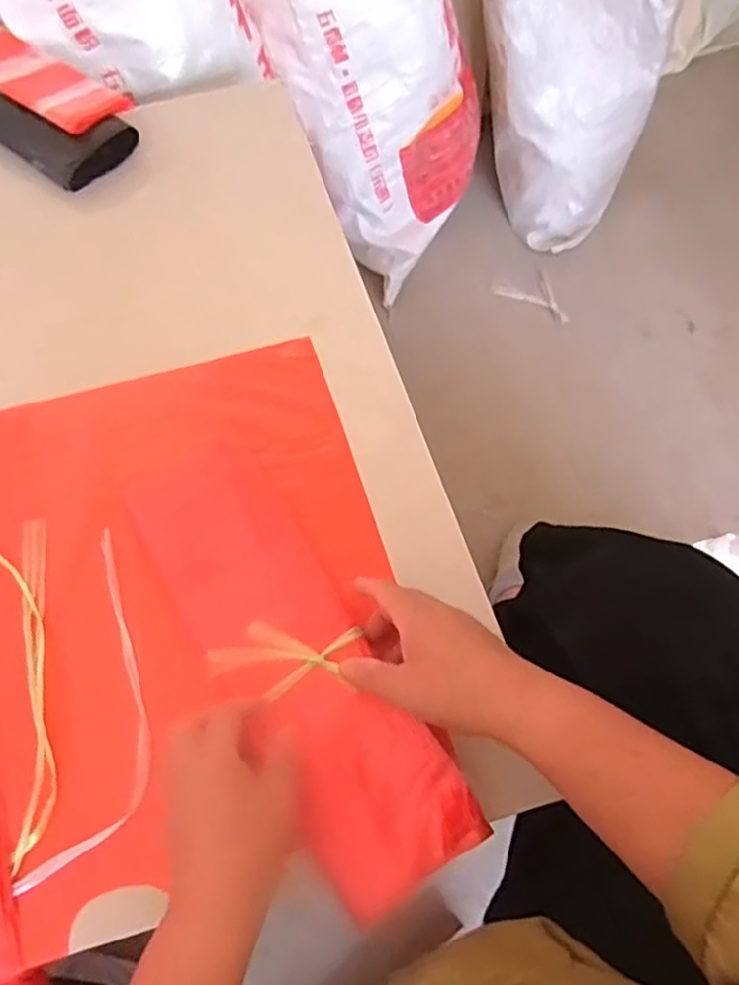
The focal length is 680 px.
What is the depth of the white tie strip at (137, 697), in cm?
50.4
